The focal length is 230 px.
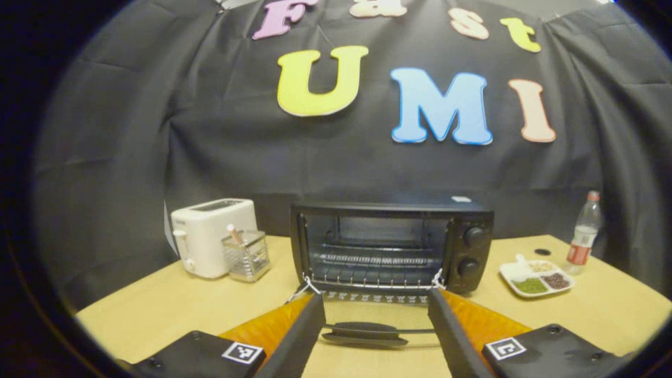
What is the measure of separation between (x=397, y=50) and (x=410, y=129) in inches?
15.21

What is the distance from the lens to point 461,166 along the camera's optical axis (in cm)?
67.0

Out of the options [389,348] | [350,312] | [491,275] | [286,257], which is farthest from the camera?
[286,257]

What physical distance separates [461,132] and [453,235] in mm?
504

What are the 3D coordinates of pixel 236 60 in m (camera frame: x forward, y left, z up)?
(0.808, 0.478, 0.649)

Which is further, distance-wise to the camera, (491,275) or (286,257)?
(286,257)

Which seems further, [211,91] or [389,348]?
[211,91]

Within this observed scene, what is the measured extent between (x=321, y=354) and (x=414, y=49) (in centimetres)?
104.5

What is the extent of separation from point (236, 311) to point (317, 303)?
0.339 meters

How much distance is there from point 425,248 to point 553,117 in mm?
844

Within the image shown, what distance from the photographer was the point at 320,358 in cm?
24.1

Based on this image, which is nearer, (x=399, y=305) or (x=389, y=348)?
(x=389, y=348)

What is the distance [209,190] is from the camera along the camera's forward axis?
81.7 cm

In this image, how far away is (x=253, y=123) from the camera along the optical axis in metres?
0.776

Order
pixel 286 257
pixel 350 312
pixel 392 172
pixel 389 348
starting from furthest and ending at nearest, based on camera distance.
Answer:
pixel 392 172 > pixel 286 257 > pixel 350 312 > pixel 389 348

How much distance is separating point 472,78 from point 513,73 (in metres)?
0.234

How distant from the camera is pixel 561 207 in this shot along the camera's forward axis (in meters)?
0.569

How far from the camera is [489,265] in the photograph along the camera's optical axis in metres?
0.462

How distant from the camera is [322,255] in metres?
0.511

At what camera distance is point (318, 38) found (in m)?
0.758

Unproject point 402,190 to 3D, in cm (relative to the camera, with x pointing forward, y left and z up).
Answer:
(71.0, -21.3, -0.6)

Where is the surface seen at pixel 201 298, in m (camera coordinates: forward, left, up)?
(0.378, 0.303, -0.262)

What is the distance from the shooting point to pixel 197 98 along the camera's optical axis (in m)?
0.812
